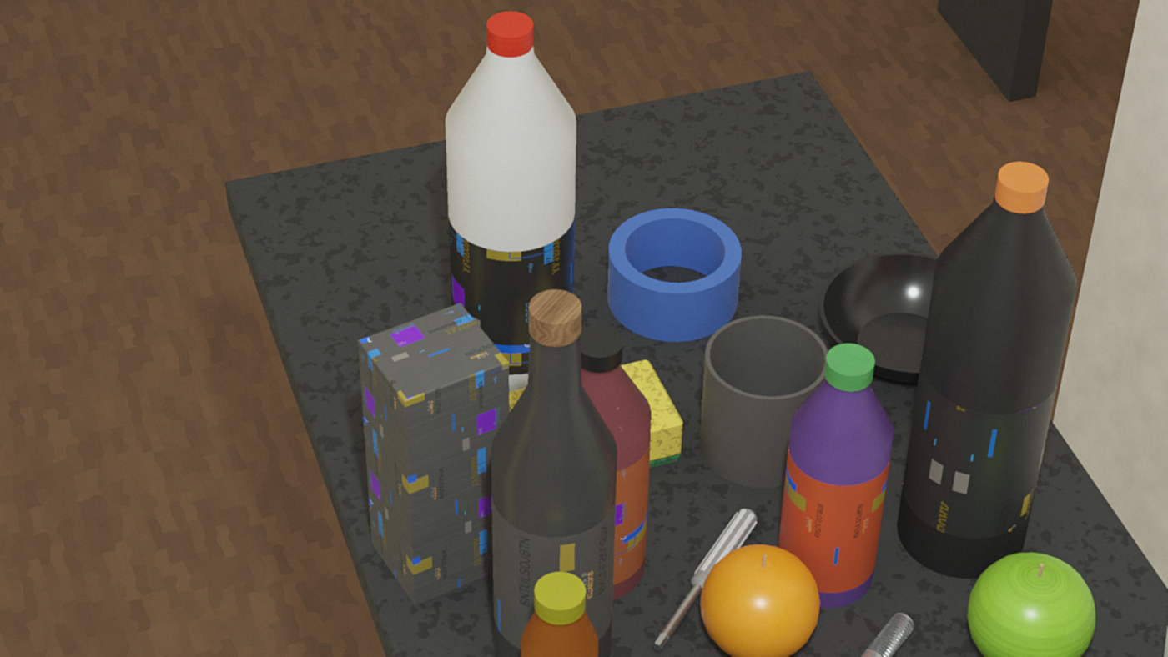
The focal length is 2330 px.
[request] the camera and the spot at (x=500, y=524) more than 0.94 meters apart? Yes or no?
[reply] Yes
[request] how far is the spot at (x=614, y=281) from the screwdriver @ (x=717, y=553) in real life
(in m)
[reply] Around 0.27 meters
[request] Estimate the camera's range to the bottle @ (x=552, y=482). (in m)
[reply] Around 1.37 meters
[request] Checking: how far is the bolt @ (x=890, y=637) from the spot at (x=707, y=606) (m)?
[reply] Around 0.12 meters
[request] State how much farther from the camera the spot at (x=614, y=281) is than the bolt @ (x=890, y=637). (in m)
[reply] Around 0.24 meters
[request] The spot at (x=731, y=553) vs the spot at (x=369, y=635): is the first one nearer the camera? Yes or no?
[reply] Yes
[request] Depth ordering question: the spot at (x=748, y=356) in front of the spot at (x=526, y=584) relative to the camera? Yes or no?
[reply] No
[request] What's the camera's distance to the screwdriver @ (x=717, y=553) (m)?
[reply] Around 1.57 meters
